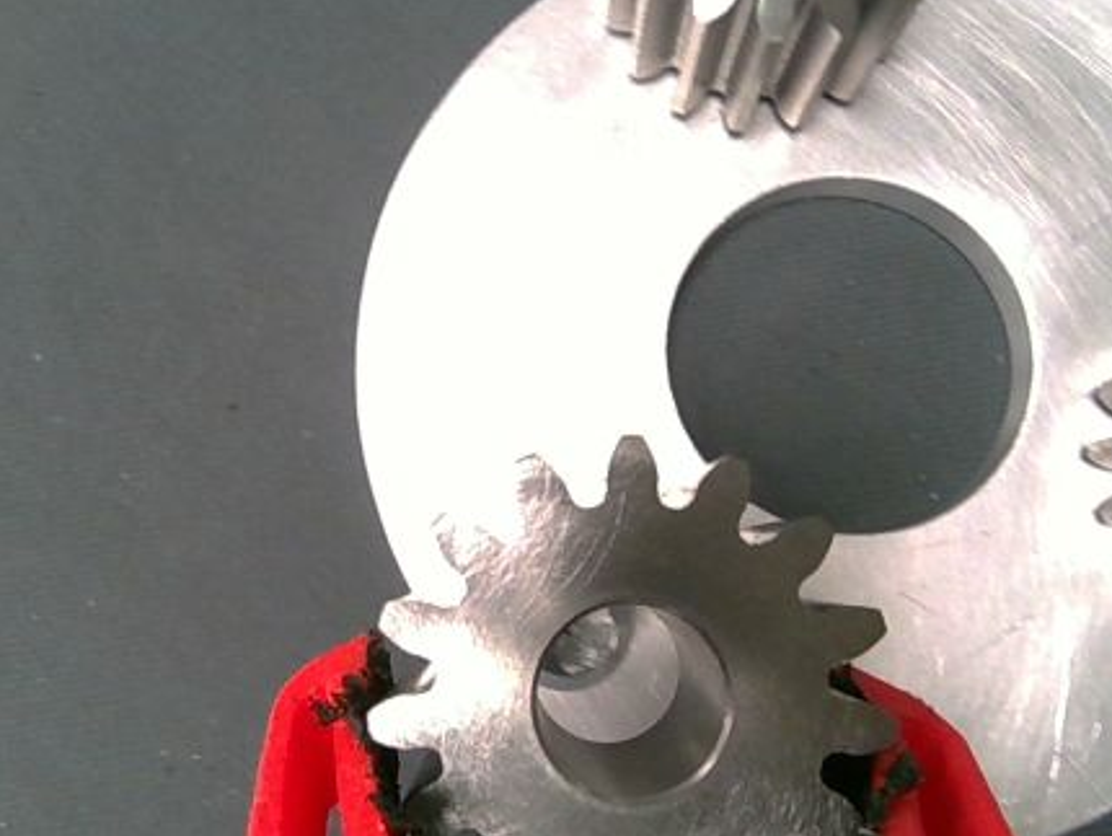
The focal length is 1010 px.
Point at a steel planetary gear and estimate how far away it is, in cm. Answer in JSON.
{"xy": [627, 707], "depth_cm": 8.5}
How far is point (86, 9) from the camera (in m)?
0.152
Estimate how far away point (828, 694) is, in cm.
7.7
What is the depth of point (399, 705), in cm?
7.6
